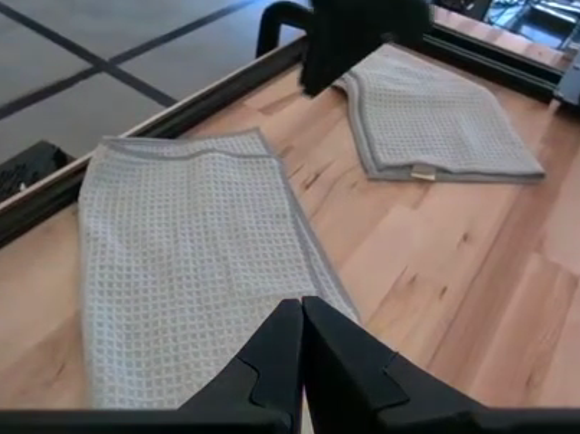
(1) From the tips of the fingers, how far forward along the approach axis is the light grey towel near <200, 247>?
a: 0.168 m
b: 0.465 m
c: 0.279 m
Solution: c: 0.279 m
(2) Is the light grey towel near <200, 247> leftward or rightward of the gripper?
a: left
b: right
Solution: a: left
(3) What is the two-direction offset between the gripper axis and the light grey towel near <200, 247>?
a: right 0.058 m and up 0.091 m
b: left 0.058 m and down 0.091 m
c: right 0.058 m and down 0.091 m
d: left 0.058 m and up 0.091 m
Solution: b: left 0.058 m and down 0.091 m
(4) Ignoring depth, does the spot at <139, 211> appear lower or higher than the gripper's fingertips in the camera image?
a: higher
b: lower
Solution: a: higher
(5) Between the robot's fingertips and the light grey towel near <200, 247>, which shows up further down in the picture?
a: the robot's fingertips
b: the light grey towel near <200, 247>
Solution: a: the robot's fingertips
